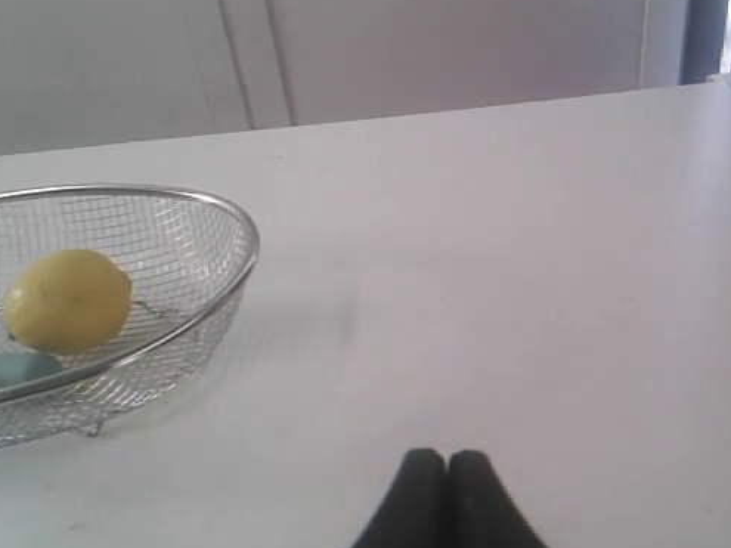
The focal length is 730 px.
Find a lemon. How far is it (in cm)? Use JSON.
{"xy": [70, 300], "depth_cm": 41.1}
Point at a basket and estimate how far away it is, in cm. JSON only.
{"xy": [242, 263], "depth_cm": 39.9}
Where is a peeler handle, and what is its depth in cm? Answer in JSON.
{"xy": [9, 372], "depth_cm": 40.1}
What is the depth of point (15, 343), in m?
0.436
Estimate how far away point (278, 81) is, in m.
1.014
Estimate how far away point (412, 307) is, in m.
0.438
